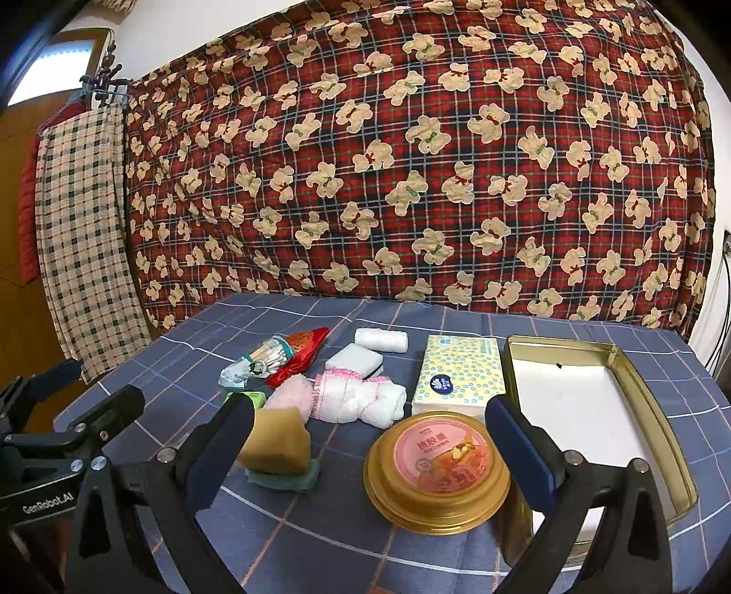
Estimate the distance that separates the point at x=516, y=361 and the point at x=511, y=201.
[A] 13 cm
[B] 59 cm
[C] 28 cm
C

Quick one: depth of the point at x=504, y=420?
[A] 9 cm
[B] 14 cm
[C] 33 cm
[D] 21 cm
A

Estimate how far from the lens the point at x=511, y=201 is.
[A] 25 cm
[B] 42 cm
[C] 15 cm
B

